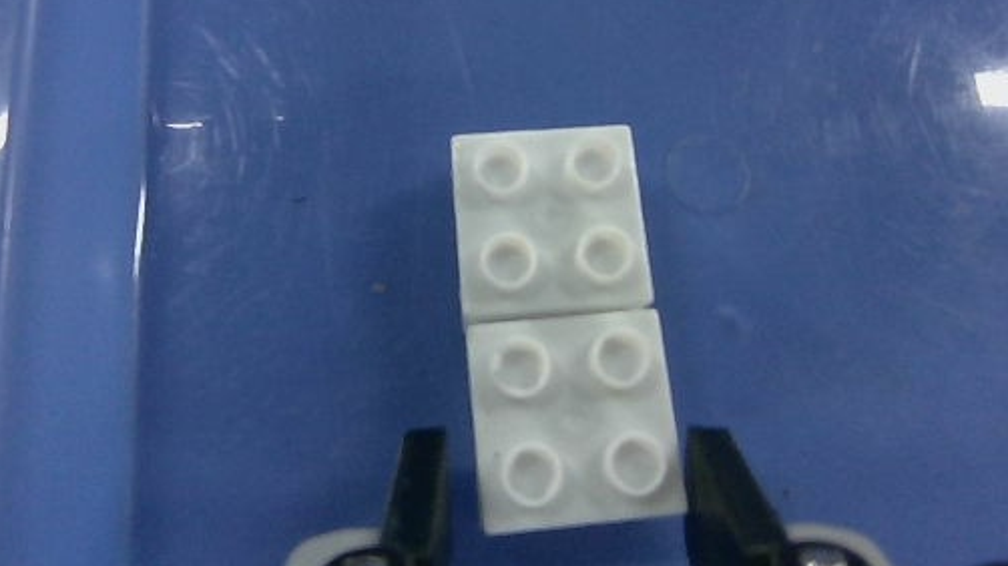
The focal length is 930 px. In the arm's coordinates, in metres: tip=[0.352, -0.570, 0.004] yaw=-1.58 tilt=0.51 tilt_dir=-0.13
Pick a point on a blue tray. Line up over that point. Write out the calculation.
Blue tray: at (53, 169)
Going straight down, the gripper lands at: (566, 484)
Offset right in the picture ≈ -0.088 m
Offset up in the picture ≈ 0.052 m
Picture right, in the arm's axes = (cos(yaw), sin(yaw)) = (cos(-1.58), sin(-1.58)) = (-0.009, -1.000)
Picture up, in the arm's axes = (-sin(yaw), cos(yaw)) = (1.000, -0.009)
Move = offset right × picture right + offset up × picture up = -0.088 × (-0.009, -1.000) + 0.052 × (1.000, -0.009) = (0.053, 0.088) m
New position = tip + move = (0.352, -0.570) + (0.053, 0.088) = (0.405, -0.482) m
Length of the move = √(0.053² + 0.088²) = 0.103 m
Lined up already (within 0.02 m)? 0.103 ≥ 0.02, so no
